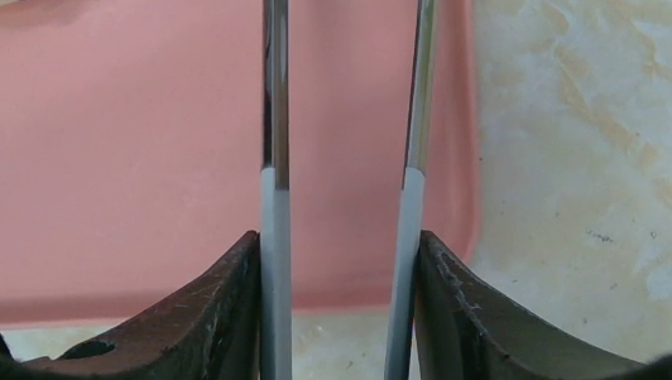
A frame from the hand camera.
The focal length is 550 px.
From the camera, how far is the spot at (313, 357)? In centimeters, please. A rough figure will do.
approx. 22 cm
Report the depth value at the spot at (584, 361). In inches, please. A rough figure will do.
approx. 3 in
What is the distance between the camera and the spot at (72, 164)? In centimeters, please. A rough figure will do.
approx. 21 cm
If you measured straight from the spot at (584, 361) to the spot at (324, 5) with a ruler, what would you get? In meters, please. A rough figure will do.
approx. 0.17 m
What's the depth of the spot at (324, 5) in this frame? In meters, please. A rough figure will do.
approx. 0.20 m
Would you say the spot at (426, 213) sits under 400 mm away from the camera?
yep
